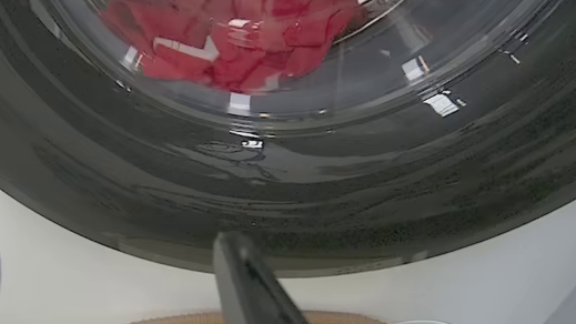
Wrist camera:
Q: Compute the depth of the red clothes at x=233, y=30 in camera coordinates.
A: The camera is 342 mm from the red clothes at x=233, y=30.
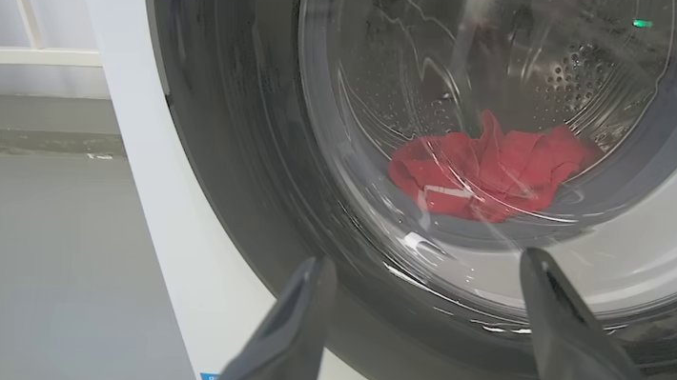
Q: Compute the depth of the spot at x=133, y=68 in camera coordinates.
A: The camera is 334 mm from the spot at x=133, y=68.
